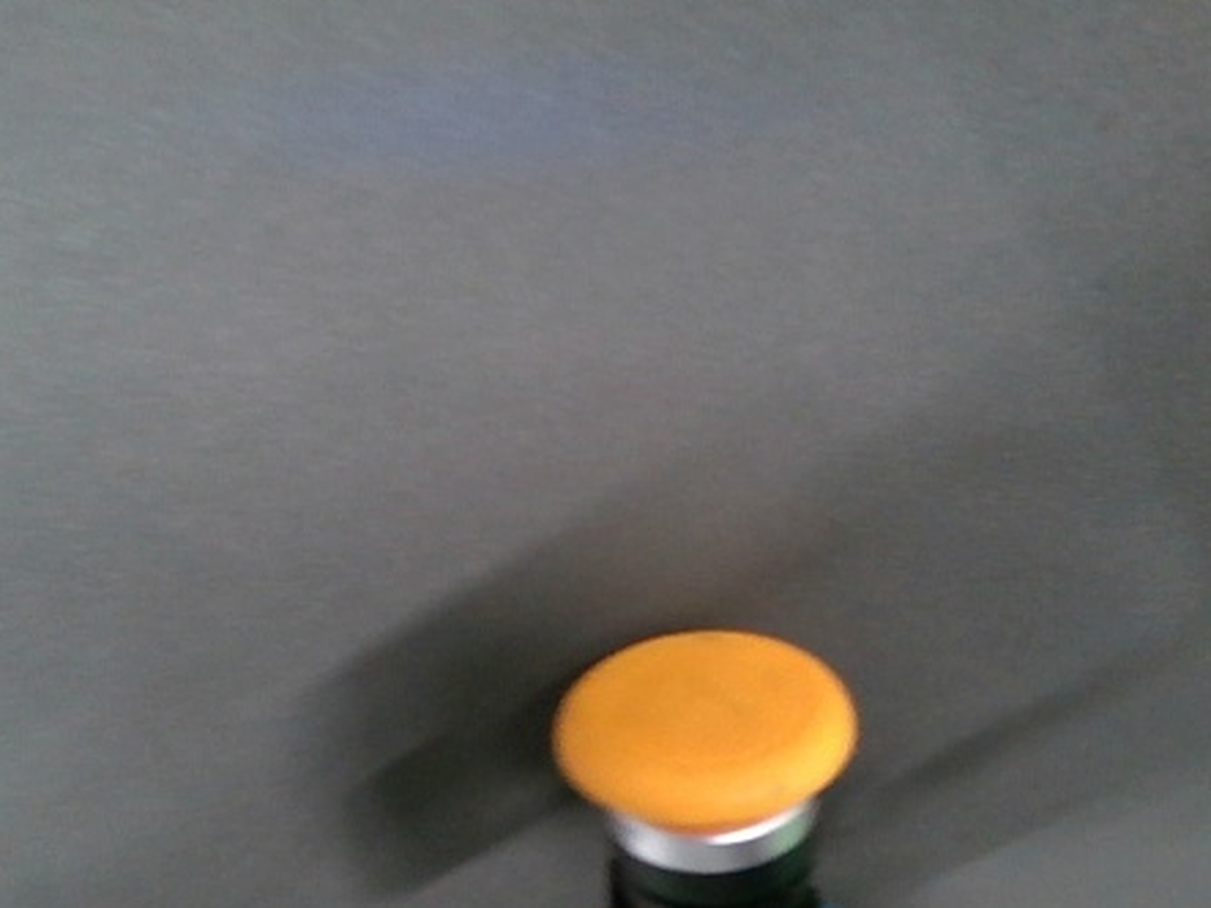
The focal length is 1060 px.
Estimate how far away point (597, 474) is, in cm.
14.7
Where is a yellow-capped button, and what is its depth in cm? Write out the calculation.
Pixel: (703, 731)
Edges: (556, 732), (856, 732)
Span in the image = 856 - 556 = 300 px
Actual span ≈ 4.0 cm
Distance from the camera = focal length * actual span / span in the image = 1060 * 4.0 / 300 = 14.1 cm
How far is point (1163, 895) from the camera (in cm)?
18.1
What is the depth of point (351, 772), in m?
0.165
